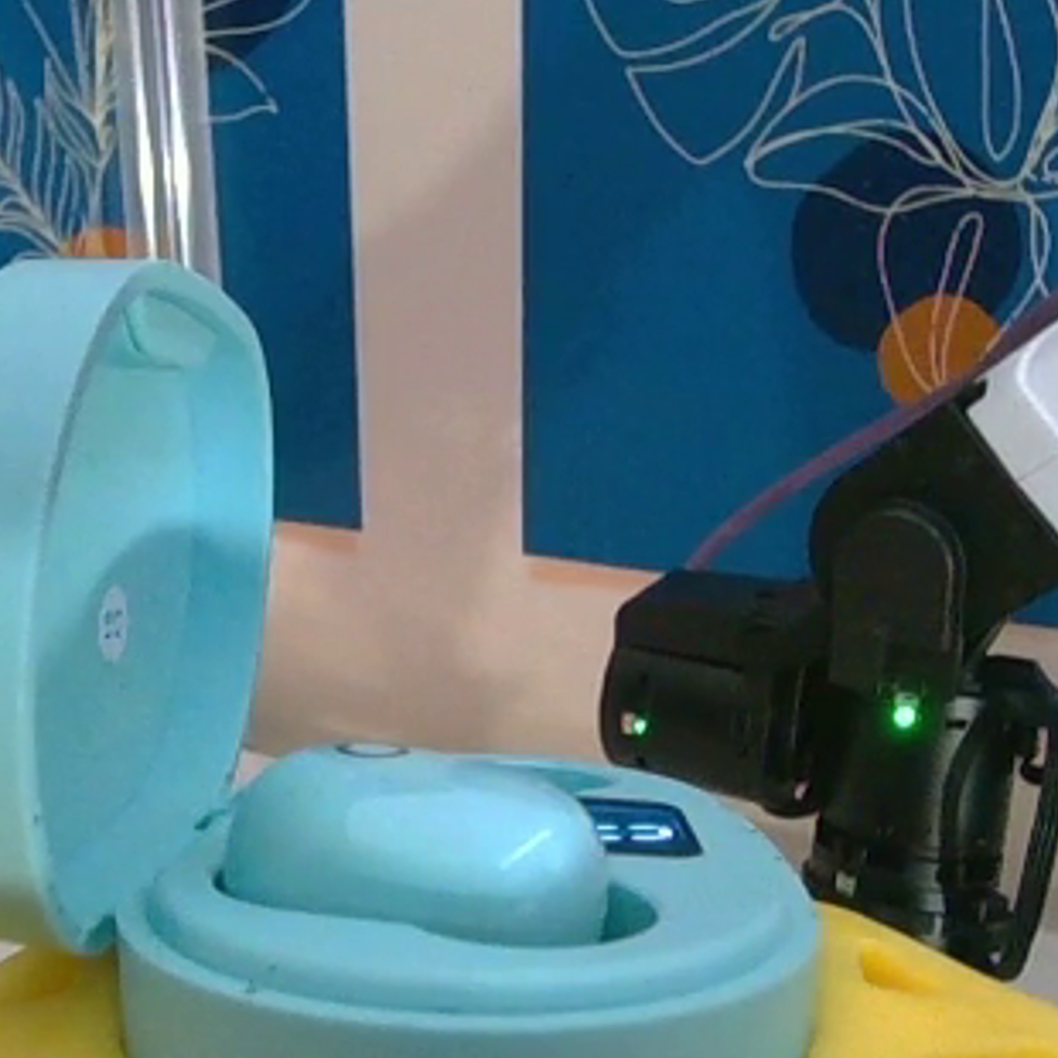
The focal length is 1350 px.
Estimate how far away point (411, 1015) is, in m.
0.07
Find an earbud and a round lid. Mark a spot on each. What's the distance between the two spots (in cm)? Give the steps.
Earbud: at (428, 841), depth: about 8.1 cm
Round lid: at (1, 663), depth: about 7.9 cm
Difference across the image: about 2.7 cm
Depth difference = 8.1 - 7.9 = 0.2 cm
Total distance = sqrt(difference across the image^2 + depth difference^2) = sqrt(2.7^2 + 0.2^2) = 2.7 cm
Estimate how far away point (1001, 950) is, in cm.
40.4
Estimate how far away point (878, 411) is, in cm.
68.6
